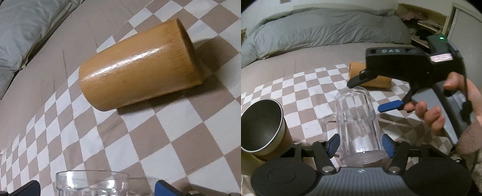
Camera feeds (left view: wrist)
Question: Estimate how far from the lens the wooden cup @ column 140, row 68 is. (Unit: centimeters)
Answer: 16.9cm

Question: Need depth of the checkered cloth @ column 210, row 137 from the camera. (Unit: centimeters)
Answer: 15.9cm

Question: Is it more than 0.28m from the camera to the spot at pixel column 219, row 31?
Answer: No

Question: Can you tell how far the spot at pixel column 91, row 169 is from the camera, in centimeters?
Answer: 23.0cm

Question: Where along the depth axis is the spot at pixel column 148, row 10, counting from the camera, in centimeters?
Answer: 29.5cm

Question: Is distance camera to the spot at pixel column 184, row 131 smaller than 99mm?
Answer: No

